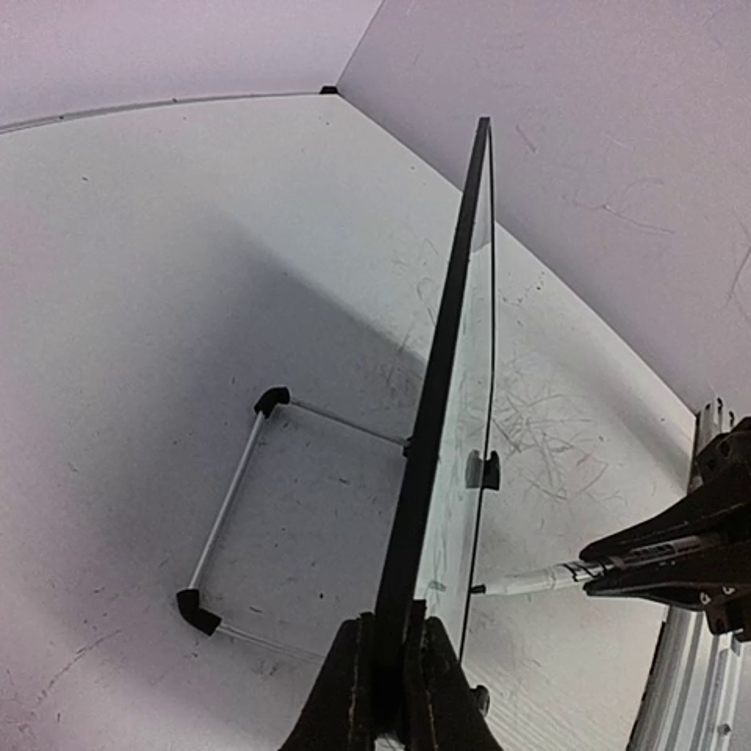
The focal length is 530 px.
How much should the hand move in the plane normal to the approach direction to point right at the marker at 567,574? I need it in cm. Right 7.0 centimeters / down 7.6 centimeters
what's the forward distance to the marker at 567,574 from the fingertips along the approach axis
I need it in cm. 8.1 centimeters
